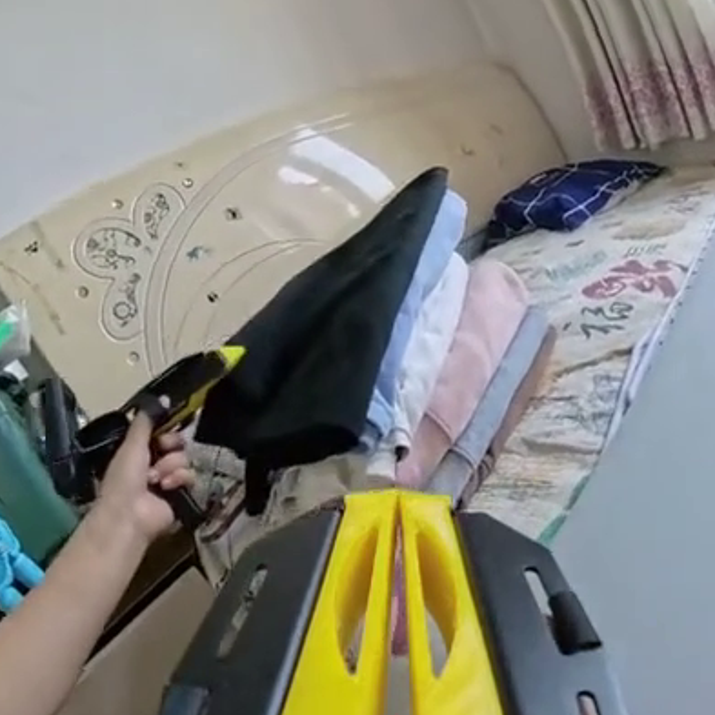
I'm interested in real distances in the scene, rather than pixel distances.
Prompt: What is the distance between the point at [574, 120] and the point at [261, 95], measured point to point? No need to be exact.
Response: 138 centimetres.

Prompt: How long would a straight line from the point at [712, 379] to the point at [541, 275] be? No need to be exact.
Response: 69 centimetres.

Prompt: how far behind the point at [626, 286], depth-wise, is the point at [261, 95]? No need to be exact.
Response: 66 centimetres.

